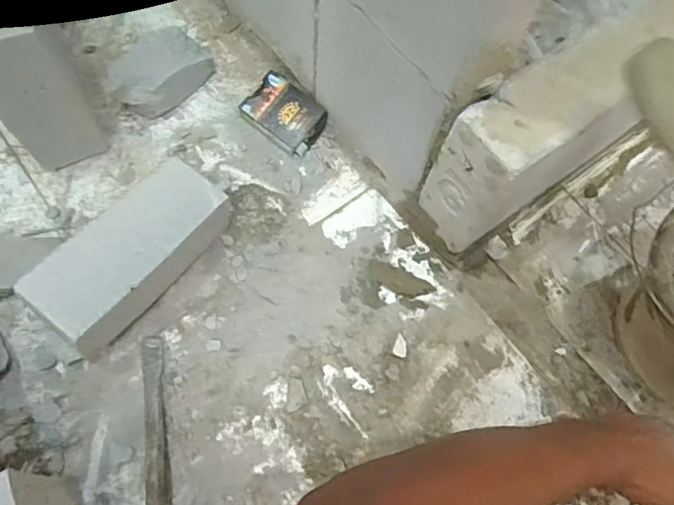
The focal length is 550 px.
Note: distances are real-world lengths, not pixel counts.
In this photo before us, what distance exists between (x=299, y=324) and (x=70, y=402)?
244 mm

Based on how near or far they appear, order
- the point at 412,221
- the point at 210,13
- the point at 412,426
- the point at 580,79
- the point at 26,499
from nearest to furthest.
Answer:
the point at 26,499
the point at 580,79
the point at 412,426
the point at 412,221
the point at 210,13

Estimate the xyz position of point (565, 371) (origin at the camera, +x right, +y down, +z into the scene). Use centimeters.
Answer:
(24.5, 12.7, 59.1)

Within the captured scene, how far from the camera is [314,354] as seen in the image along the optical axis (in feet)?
1.904

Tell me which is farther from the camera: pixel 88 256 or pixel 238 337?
pixel 238 337

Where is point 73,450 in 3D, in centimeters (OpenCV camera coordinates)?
(-25.9, 19.5, 54.2)

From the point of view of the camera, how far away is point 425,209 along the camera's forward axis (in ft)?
1.995

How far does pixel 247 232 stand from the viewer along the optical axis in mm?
625

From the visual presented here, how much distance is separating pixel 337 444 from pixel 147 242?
273 mm

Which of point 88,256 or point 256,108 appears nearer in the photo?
point 88,256

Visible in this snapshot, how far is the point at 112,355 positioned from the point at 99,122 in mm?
282

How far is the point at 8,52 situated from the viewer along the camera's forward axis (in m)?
0.477

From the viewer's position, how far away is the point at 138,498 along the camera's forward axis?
52.8cm

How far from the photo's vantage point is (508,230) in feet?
2.116

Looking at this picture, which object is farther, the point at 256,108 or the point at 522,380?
the point at 256,108

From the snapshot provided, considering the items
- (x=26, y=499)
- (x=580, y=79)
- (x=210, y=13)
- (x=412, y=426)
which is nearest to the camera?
(x=26, y=499)

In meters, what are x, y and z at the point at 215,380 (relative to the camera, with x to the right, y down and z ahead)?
(-0.126, 0.133, 0.570)

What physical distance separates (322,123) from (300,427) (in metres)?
0.352

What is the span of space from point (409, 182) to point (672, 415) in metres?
0.367

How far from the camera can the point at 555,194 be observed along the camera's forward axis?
66.4cm

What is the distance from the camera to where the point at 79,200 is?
632 mm

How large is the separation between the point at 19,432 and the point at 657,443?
57.0 centimetres

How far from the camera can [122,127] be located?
0.666 metres
